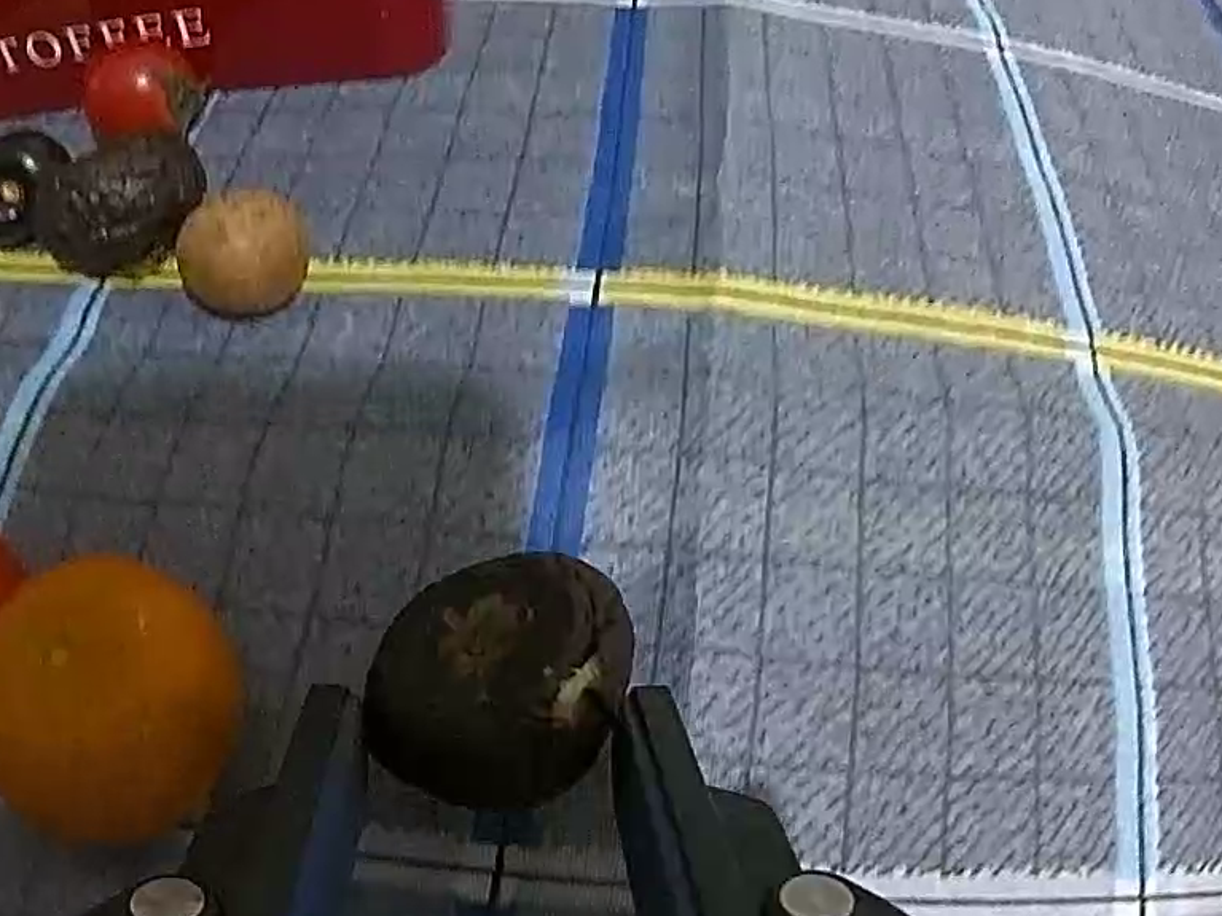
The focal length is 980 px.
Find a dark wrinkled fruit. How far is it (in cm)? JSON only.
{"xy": [502, 679], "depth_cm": 11.5}
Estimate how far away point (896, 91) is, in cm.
21.9
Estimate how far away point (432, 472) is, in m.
0.169
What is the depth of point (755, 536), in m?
0.159
